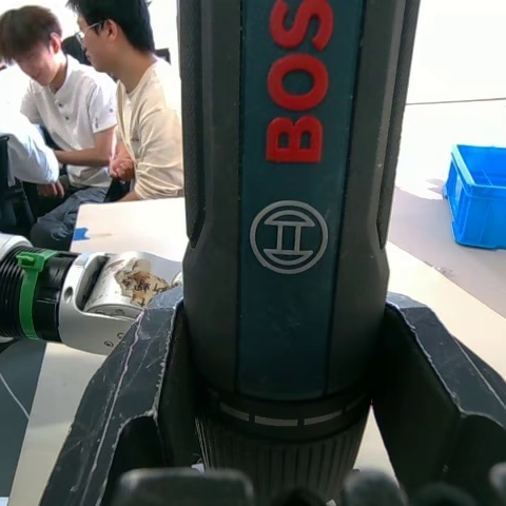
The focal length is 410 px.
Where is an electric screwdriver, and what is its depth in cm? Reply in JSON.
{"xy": [296, 84], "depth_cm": 5.6}
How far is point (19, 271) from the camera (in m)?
0.24
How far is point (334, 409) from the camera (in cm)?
7.3
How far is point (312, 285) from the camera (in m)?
0.06
